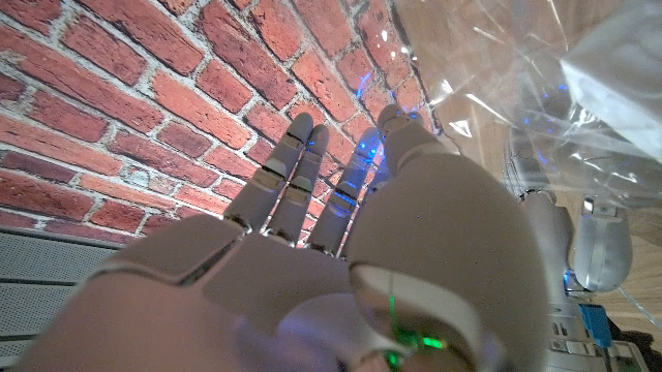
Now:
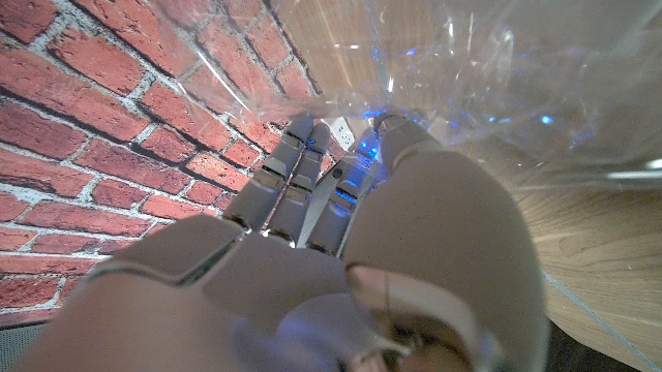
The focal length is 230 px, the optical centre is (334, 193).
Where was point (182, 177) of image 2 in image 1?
[323, 186]
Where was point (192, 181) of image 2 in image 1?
[328, 190]
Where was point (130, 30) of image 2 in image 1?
[326, 97]
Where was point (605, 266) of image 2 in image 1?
out of view
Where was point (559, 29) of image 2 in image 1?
out of view
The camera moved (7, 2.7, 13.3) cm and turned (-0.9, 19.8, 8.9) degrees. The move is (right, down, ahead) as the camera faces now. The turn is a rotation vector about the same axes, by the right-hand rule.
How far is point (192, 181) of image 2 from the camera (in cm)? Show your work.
Same point in image 1: (328, 190)
Lens distortion: small
Corrected for the turn = (328, 190) rotated by (0.9, -19.8, -8.9) degrees = (244, 194)
Parallax in x = 244 - 192 = 52 px
Pixels from centre = 244 - 334 = -90 px
Depth = (focal length * move right - pixels from centre * move ahead) / parallax = (230 * 7 - (-90) * 13.3) / 52 = (1610 - (-1197)) / 52 = 2807 / 52 = 54.0 cm
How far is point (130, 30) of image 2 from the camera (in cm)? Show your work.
Same point in image 1: (326, 97)
Lens distortion: small, but non-square pixels can throw off triangulation
Depth by eye: about 31.6 cm
